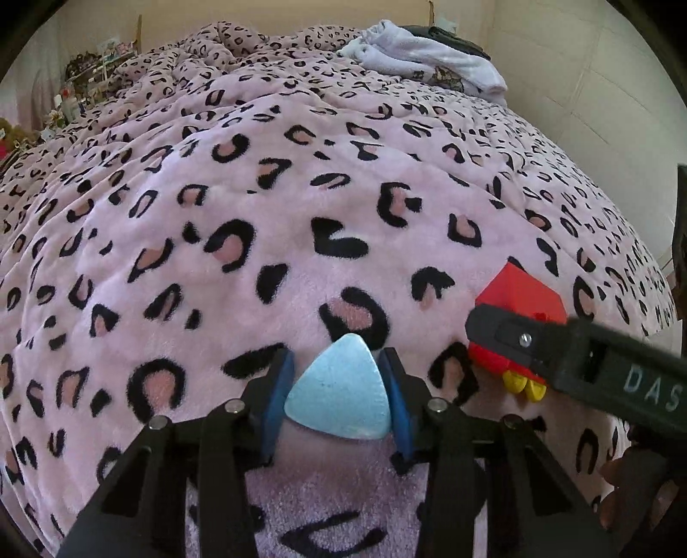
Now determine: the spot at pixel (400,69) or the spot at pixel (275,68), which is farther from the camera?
Farther: the spot at pixel (400,69)

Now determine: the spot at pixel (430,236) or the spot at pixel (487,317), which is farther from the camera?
Farther: the spot at pixel (430,236)

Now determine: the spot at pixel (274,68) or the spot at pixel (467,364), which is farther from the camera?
Farther: the spot at pixel (274,68)

